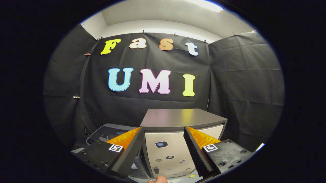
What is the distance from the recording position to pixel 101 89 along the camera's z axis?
0.795 m

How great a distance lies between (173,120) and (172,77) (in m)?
0.705

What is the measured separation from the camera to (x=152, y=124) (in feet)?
0.838

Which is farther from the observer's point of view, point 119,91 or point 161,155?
point 119,91

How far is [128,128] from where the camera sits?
0.532 metres

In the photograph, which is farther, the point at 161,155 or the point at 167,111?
the point at 167,111

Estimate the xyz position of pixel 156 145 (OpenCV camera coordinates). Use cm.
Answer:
(-3.3, 20.6, 24.7)

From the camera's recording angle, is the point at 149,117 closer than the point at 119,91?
Yes

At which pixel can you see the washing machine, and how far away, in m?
[178, 142], 0.256 m

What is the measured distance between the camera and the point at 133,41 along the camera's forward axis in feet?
2.822

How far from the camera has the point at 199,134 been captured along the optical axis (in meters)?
0.110

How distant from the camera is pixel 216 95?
88.3cm

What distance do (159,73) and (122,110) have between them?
0.639 m

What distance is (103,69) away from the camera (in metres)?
0.803

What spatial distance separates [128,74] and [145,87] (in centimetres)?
27.0

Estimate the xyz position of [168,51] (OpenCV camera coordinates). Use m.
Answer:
(0.035, -0.635, 0.928)

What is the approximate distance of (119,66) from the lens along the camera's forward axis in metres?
0.838

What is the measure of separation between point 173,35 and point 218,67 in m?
0.832
